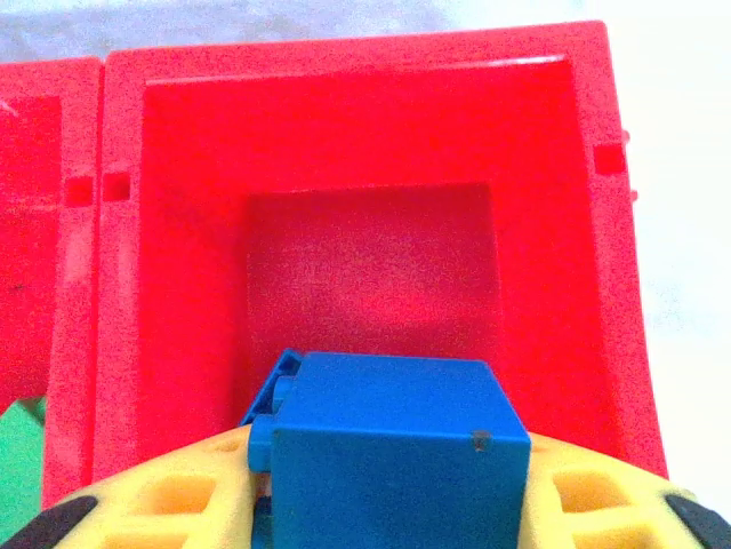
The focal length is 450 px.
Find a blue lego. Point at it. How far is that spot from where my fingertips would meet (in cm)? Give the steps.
Where the fingertips would meet: at (368, 449), depth ≈ 9.3 cm
Blue lego: at (390, 452), depth ≈ 6.7 cm
Ahead = object depth - fingertip depth = 6.7 - 9.3 = -2.6 cm
Right of the fingertips ≈ 0.3 cm
Down from the fingertips ≈ -1.0 cm
Distance = sqrt(ahead^2 + right^2 + down^2) = sqrt((-2.6)^2 + 0.3^2 + (-1.0)^2) = 2.8 cm
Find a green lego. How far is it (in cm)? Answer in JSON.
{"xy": [24, 420], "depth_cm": 14.0}
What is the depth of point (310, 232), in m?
0.18
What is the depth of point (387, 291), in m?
0.17
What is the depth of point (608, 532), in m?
0.06
